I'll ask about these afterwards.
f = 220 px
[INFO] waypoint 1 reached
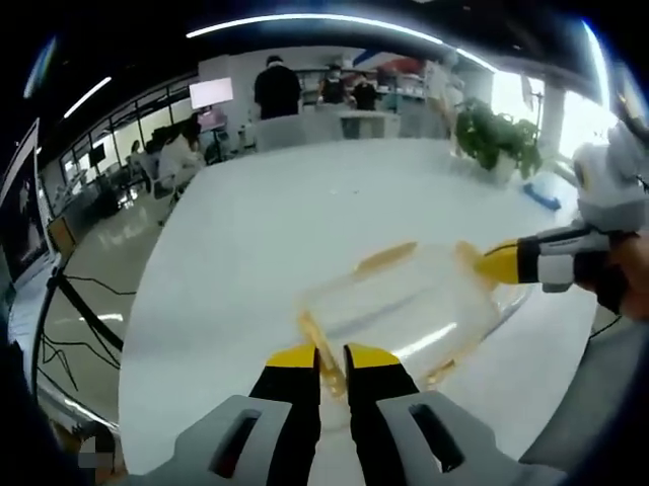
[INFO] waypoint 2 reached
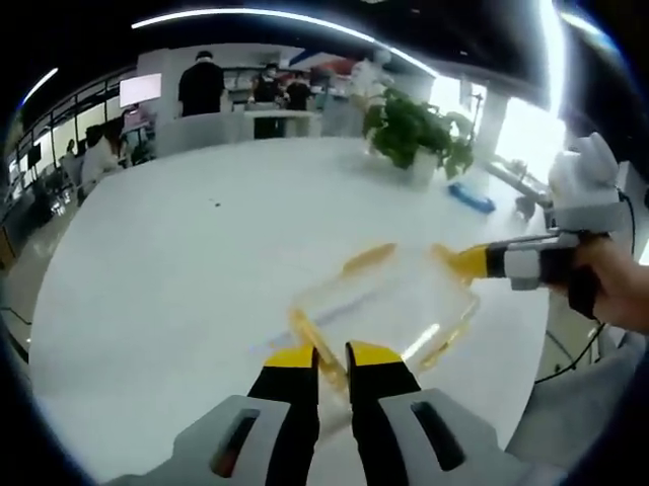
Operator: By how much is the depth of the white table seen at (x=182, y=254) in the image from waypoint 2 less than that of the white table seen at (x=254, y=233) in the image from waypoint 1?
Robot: 13.1 cm
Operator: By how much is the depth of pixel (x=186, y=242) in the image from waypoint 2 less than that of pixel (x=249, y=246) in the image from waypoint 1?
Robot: 7.8 cm
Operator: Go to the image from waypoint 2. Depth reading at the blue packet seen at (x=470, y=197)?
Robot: about 59.5 cm
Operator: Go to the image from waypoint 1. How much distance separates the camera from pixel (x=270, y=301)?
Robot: about 27.1 cm
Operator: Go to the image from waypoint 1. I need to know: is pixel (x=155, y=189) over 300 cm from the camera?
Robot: no
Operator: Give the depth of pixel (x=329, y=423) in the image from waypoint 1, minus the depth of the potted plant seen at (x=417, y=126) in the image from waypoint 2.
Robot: -35.2 cm
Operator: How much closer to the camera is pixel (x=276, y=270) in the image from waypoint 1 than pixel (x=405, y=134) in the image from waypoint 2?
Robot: 21.9 cm
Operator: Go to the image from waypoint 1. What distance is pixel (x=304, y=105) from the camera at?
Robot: about 309.4 cm
